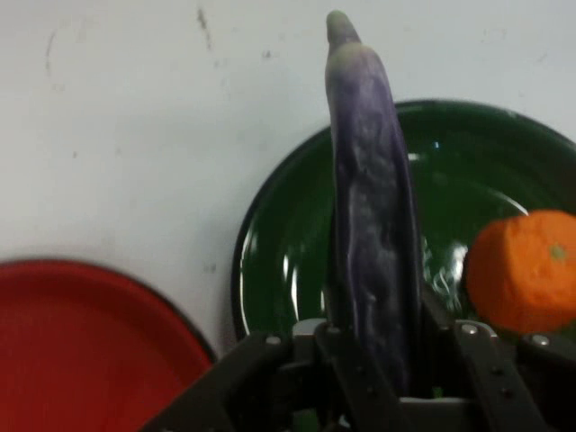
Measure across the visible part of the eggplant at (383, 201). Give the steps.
True span ≈ 2.3 cm
Edge pixels: (334, 202), (412, 201)
Span in pixels = sqrt((412 - 334)^2 + (202 - 201)^2) = 78 px
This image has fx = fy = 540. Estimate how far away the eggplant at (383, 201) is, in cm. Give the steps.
Distance from the camera = focal length * true span / span in pixels = 540 * 2.3 / 78 = 15.9 cm
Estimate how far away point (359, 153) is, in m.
0.167
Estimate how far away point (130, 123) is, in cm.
37.5
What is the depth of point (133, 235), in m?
0.342
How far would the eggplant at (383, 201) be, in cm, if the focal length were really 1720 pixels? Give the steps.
Distance from the camera = focal length * true span / span in pixels = 1720 * 2.3 / 78 = 50.7 cm
